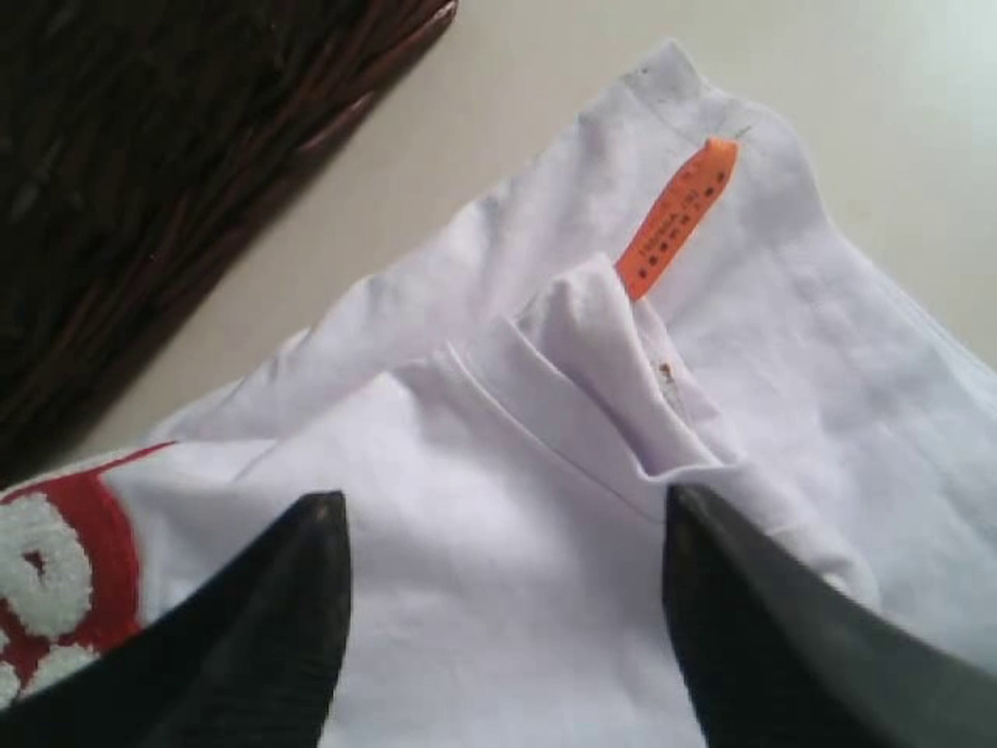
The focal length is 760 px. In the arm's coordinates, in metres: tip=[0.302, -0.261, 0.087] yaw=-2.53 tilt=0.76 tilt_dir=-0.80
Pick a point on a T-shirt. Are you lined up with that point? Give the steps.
T-shirt: at (468, 529)
Where the gripper would land if lowered vertically: (552, 586)
Error right in the picture: about -0.022 m
Error up in the picture: about 0.014 m
Picture right, in the arm's axes = (cos(yaw), sin(yaw)) = (cos(-2.53), sin(-2.53)) = (-0.819, -0.574)
Picture up, in the arm's axes = (-sin(yaw), cos(yaw)) = (0.574, -0.819)
Move = error right * picture right + error up * picture up = -0.022 * (-0.819, -0.574) + 0.014 * (0.574, -0.819) = (0.026, 0.001) m
Goal = tip + move = (0.302, -0.261) + (0.026, 0.001) = (0.328, -0.260) m
Length of the move = sqrt(0.026^2 + 0.001^2) = 0.026 m
Lined up (within 0.02 m)? 0.026 >= 0.02, so no
